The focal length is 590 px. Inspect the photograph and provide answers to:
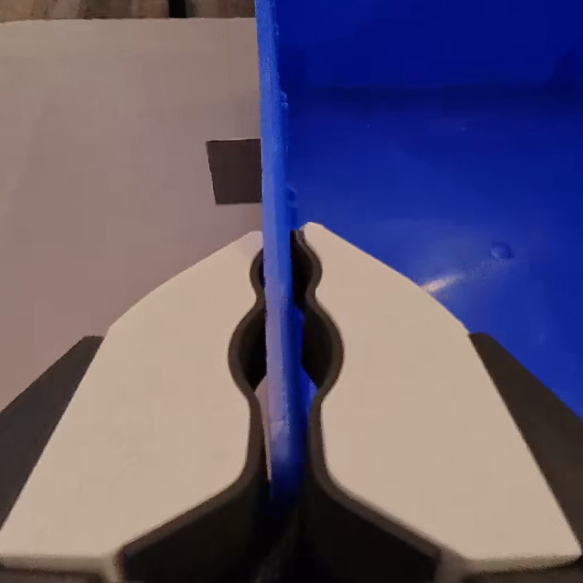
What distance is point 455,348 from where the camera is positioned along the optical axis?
0.09 meters

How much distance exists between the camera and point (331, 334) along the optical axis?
0.313ft

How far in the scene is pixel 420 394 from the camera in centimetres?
8.3

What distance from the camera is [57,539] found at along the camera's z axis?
65 millimetres

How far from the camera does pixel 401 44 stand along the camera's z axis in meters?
0.31

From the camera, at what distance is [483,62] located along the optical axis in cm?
32.6

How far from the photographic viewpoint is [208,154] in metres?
0.30

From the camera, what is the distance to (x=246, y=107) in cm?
32.5

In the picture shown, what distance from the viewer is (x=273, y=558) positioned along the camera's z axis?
0.10m
